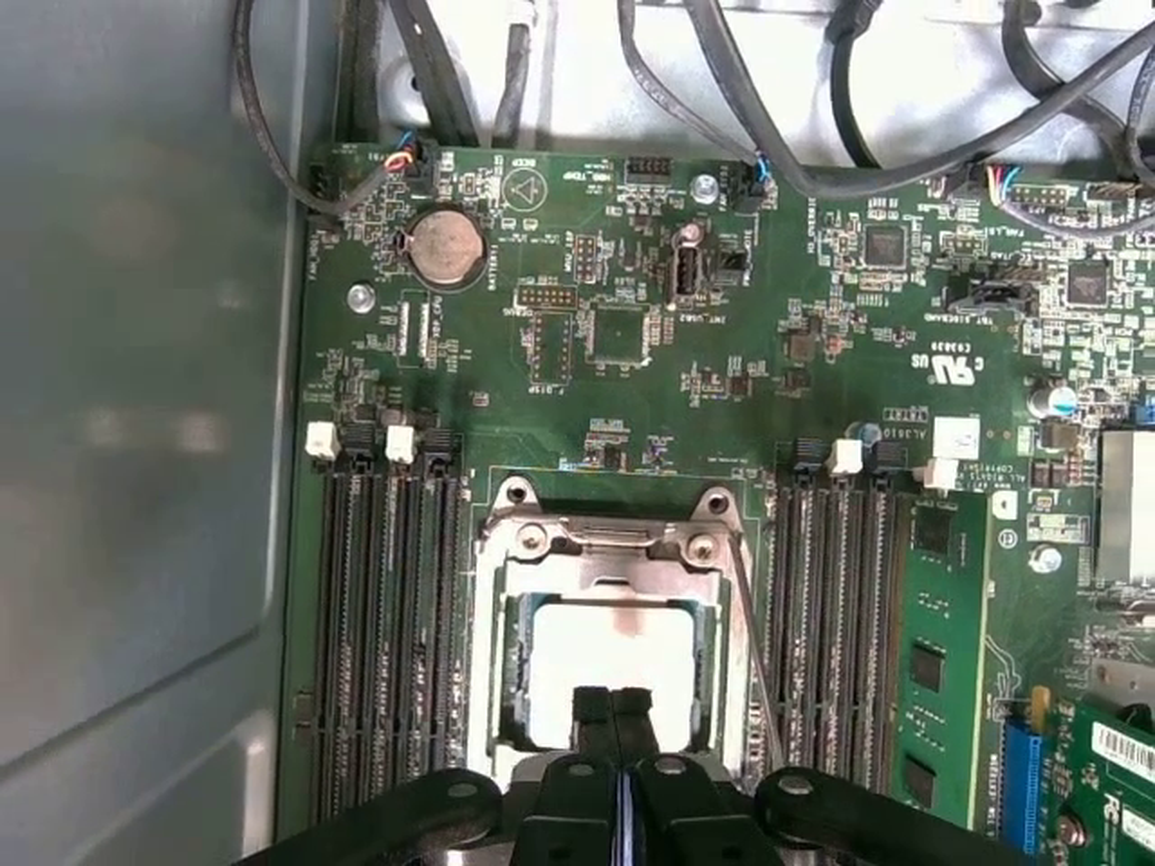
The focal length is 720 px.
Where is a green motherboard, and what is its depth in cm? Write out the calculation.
Position in the image: (636, 334)
Opposite edges: (295, 492), (1096, 497)
Span in the image = sqrt((1096 - 295)^2 + (497 - 492)^2) = 801 px
Physical span ≈ 22.4 cm
Depth = focal length * physical span / span in the image = 720 * 22.4 / 801 = 20.1 cm
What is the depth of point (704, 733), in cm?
19.5
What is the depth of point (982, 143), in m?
0.190
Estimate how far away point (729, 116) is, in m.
0.215
